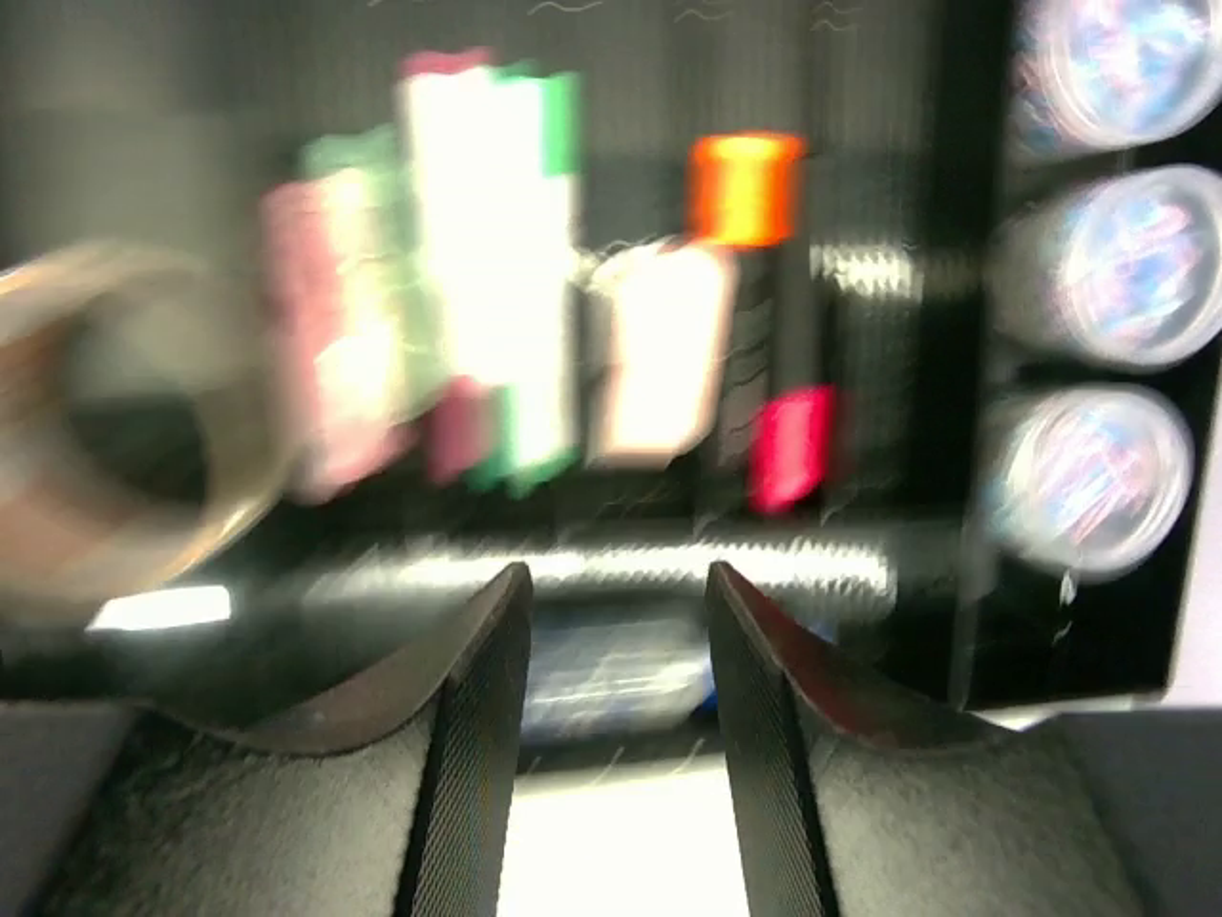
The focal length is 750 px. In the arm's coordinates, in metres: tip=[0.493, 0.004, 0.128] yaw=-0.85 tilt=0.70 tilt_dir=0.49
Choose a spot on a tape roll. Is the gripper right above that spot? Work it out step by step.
Tape roll: at (86, 539)
Going straight down, the gripper lands at: (561, 459)
Error right in the image ≈ -0.133 m
Error up in the image ≈ -0.011 m
Image right, in the arm's axes = (cos(yaw), sin(yaw)) = (cos(-0.85), sin(-0.85)) = (0.660, -0.751)
Image up, in the arm's axes = (-sin(yaw), cos(yaw)) = (0.751, 0.660)
Move = error right × image right + error up × image up = -0.133 × (0.660, -0.751) + (-0.011) × (0.751, 0.660) = (-0.096, 0.093) m
New position = tip + move = (0.493, 0.004) + (-0.096, 0.093) = (0.397, 0.097) m
Length of the move = √((-0.096)² + 0.093²) = 0.134 m
Lined up (within 0.02 m)? 0.134 ≥ 0.02, so no
